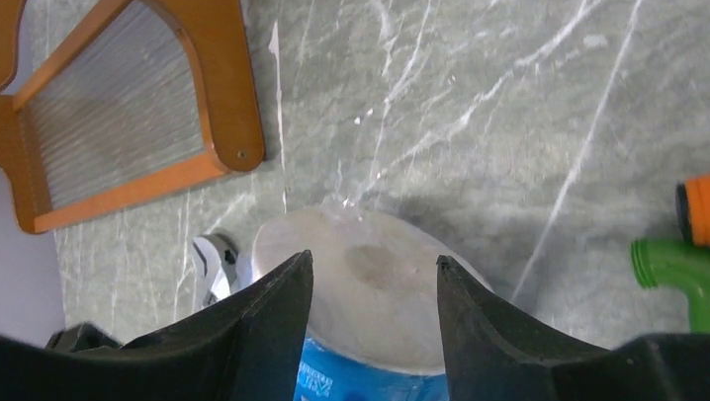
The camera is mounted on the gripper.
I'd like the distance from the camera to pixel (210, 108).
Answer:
11.3 inches.
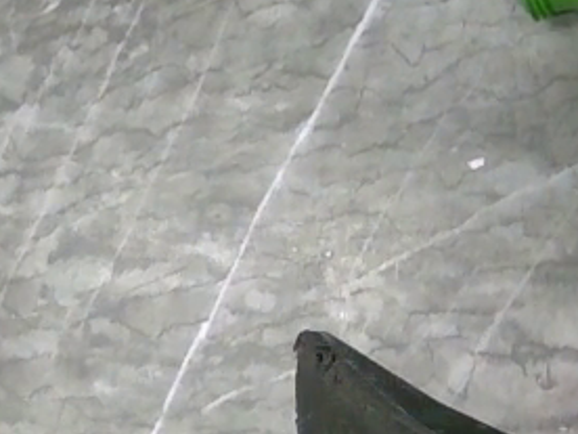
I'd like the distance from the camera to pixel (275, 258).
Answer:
11.3 inches.
